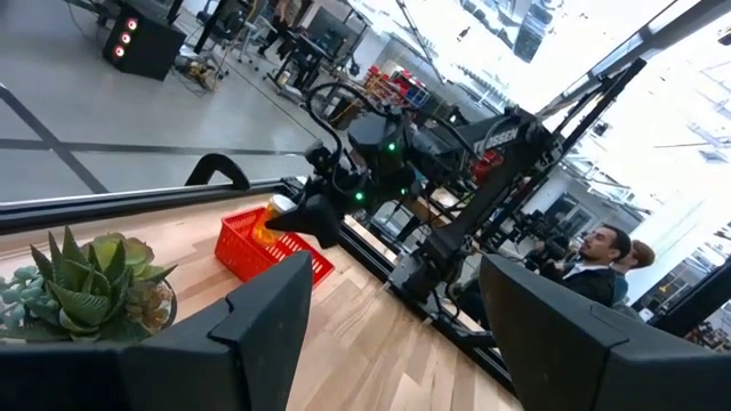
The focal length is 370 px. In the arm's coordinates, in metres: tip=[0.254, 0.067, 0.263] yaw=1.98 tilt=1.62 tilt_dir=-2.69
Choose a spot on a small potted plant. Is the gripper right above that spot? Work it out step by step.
Small potted plant: pixel (93, 295)
Going straight down, the gripper lands: below the picture
Offset right in the picture ≈ -0.113 m
Offset up in the picture ≈ 0.112 m
Picture right, in the arm's axes = (cos(yaw), sin(yaw)) = (cos(1.98), sin(1.98)) = (-0.398, 0.917)
Picture up, in the arm's axes = (-sin(yaw), cos(yaw)) = (-0.917, -0.398)
Move = offset right × picture right + offset up × picture up = -0.113 × (-0.398, 0.917) + 0.112 × (-0.917, -0.398) = (-0.058, -0.148) m
Target = tip + move = (0.254, 0.067) + (-0.058, -0.148) = (0.196, -0.081) m
Length of the move = √((-0.058)² + (-0.148)²) = 0.159 m
Lined up (within 0.02 m)? 0.159 ≥ 0.02, so no
